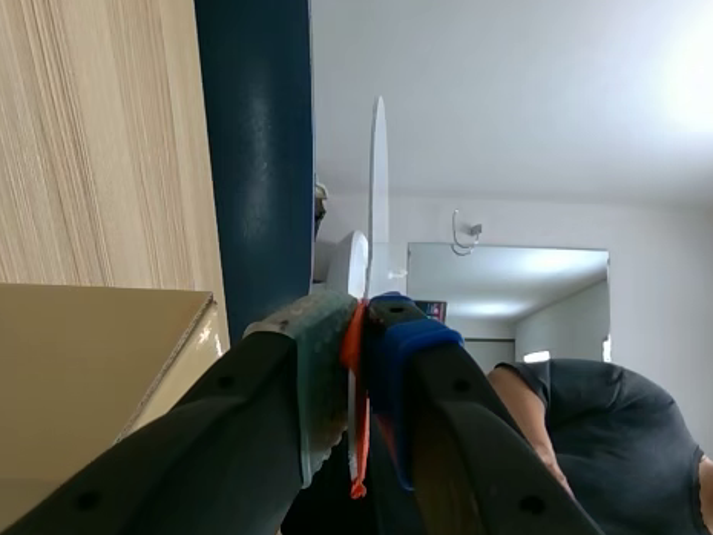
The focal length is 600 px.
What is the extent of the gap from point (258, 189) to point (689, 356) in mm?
2350

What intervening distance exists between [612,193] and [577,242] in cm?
25.2

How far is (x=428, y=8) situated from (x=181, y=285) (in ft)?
3.954

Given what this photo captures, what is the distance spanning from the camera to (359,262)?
7.636 ft

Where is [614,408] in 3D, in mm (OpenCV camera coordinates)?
(443, 243, 981)

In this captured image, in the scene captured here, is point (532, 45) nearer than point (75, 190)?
No

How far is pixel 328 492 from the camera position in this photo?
3.461 feet

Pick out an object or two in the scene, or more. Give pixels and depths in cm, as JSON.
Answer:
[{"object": "person", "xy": [609, 443], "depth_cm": 96.1}]

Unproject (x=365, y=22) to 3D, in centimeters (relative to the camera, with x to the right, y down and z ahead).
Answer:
(2.6, -61.4, 153.8)

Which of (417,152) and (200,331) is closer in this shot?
(200,331)

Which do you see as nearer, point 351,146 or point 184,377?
point 184,377

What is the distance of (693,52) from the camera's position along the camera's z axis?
58.79 inches

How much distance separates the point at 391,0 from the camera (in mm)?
1446

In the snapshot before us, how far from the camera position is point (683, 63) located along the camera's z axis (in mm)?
1541

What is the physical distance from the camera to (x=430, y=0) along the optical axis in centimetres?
143.0

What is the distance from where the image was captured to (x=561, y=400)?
3.214ft

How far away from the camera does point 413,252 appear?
2.678m

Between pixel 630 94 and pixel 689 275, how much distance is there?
1.093m
